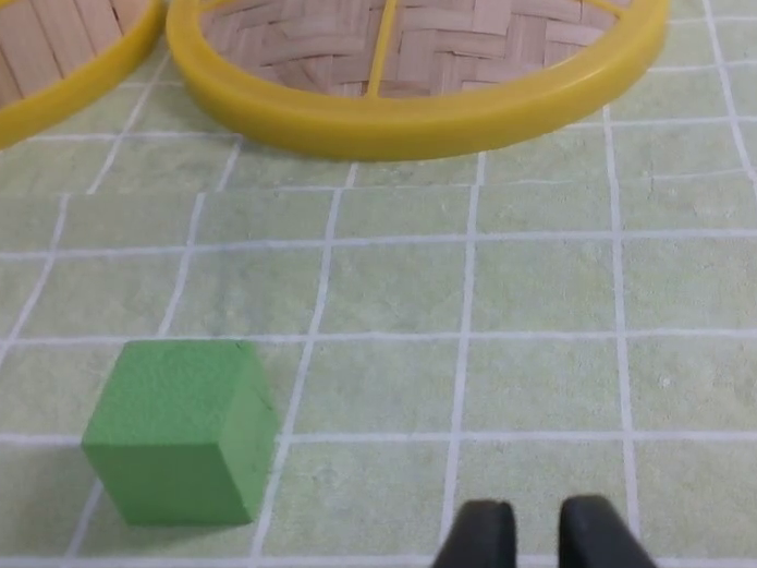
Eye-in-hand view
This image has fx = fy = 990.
range to the green cube: 9.2 in.
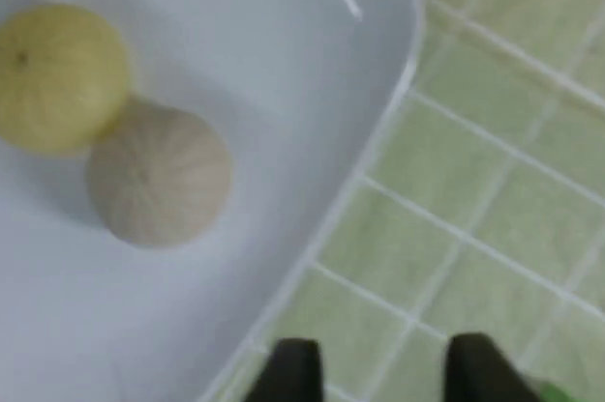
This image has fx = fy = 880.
range to the grey-beige bun: 12.1 in.
